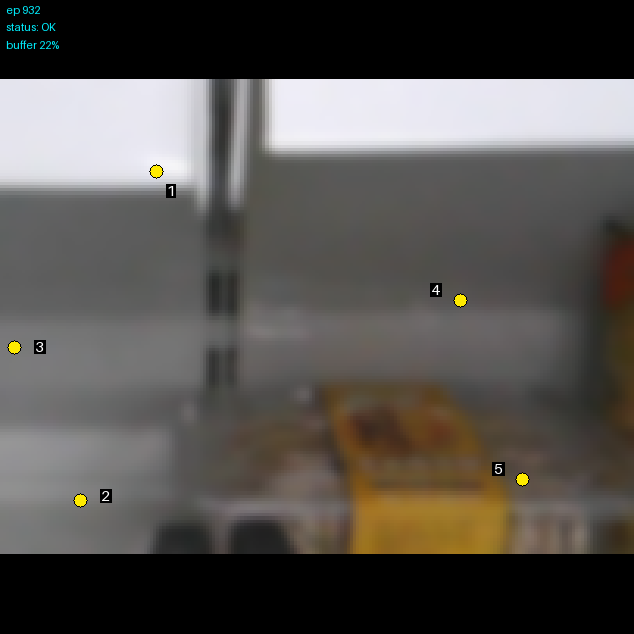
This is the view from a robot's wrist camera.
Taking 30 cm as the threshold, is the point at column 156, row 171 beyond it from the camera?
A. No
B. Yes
A.
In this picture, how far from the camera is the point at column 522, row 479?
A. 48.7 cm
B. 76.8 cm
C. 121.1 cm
A.
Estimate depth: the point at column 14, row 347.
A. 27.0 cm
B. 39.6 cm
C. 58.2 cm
C.
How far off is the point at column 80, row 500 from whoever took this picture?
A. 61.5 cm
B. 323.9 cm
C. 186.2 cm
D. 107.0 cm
A.
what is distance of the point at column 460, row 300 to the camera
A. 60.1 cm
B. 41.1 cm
A.
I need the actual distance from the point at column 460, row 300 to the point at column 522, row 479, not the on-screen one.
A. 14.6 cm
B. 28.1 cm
A.
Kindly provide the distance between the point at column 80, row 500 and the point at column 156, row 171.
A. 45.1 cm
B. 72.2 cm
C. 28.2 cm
A.
